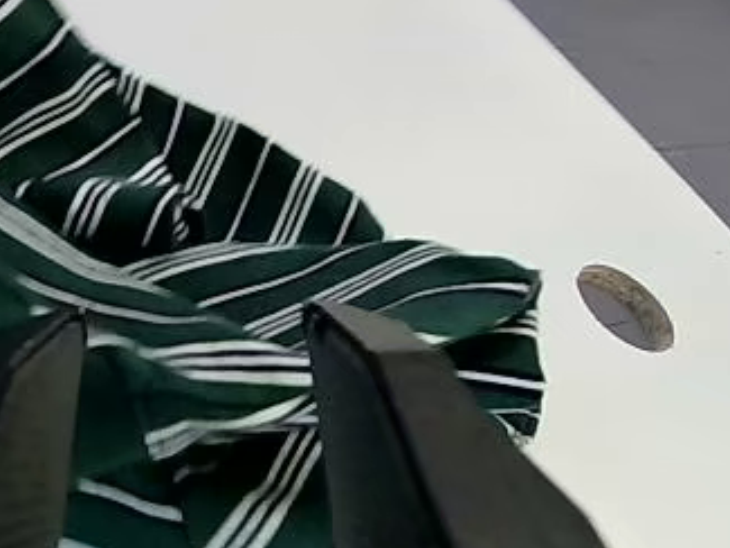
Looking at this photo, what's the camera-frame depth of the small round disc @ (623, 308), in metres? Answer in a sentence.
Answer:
The depth of the small round disc @ (623, 308) is 0.370 metres.
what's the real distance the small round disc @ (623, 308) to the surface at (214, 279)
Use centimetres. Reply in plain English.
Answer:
Straight-line distance, the small round disc @ (623, 308) to the surface at (214, 279): 22.0 centimetres.
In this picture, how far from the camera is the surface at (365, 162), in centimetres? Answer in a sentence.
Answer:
The surface at (365, 162) has a depth from the camera of 36.1 centimetres.
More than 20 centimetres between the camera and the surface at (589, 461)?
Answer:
yes
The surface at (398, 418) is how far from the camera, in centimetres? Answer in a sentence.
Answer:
The z-distance from the camera to the surface at (398, 418) is 7.2 centimetres.
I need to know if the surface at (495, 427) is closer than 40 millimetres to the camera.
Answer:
no
